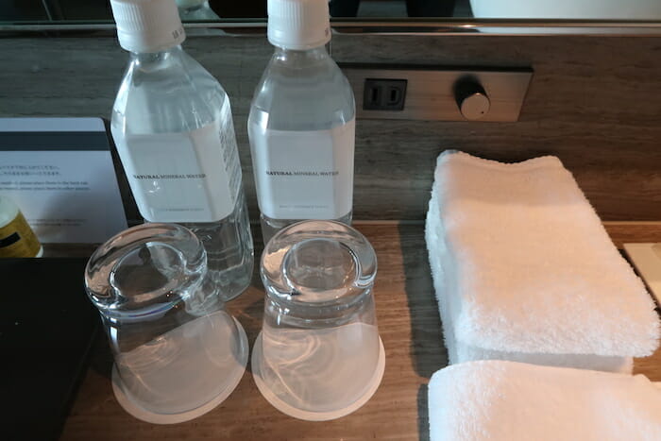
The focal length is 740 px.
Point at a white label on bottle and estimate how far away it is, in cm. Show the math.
Pixel: (183, 173)
Endpoints: (126, 171), (240, 174)
Size in pixels = √((240 - 126)² + (174 - 171)²) = 114 px
True size ≈ 6.8 cm
Distance = focal length × true size / size in pixels = 740 × 6.8 / 114 = 44.1 cm
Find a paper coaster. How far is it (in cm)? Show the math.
Pixel: (184, 415)
Endpoints: (128, 413), (245, 369)
Size in pixels = √((245 - 128)² + (413 - 369)²) = 125 px
True size ≈ 7.6 cm
Distance = focal length × true size / size in pixels = 740 × 7.6 / 125 = 45.0 cm
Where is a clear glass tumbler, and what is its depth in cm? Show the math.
Pixel: (318, 322)
Endpoints: (316, 420), (320, 222)
Size in pixels = √((320 - 316)² + (420 - 222)²) = 198 px
True size ≈ 12.2 cm
Distance = focal length × true size / size in pixels = 740 × 12.2 / 198 = 45.6 cm
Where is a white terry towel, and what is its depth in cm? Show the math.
Pixel: (532, 268)
Endpoints: (435, 178), (630, 363)
Size in pixels = √((630 - 435)² + (363 - 178)²) = 269 px
True size ≈ 15.9 cm
Distance = focal length × true size / size in pixels = 740 × 15.9 / 269 = 43.7 cm
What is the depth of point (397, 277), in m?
0.53
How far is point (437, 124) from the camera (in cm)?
50.6
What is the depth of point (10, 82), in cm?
48.7
